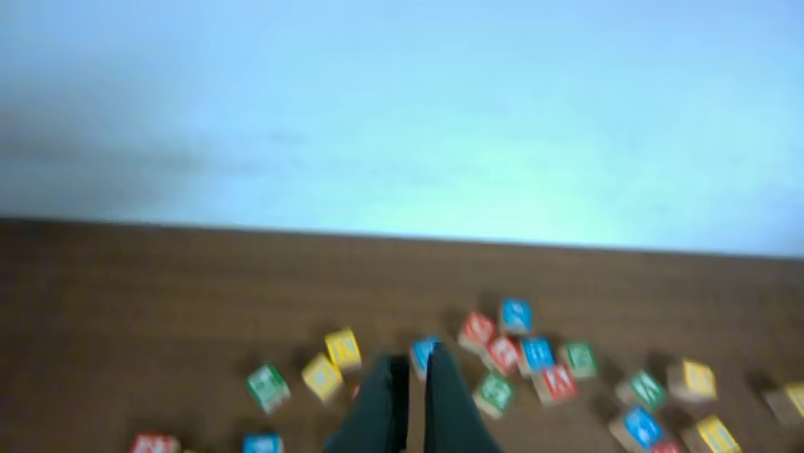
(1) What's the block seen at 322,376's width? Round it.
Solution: roughly 4 centimetres
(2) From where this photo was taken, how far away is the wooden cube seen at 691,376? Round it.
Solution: roughly 45 centimetres
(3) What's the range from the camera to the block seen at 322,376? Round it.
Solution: roughly 42 centimetres
